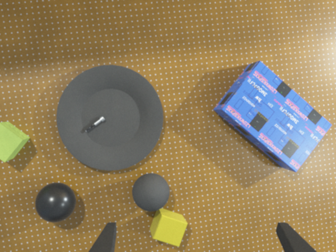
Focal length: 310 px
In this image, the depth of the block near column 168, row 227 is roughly 46.6 centimeters.
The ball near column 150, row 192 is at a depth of 44.5 centimeters.
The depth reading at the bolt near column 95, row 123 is 47.1 centimeters.
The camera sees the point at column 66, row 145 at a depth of 46.1 centimeters.
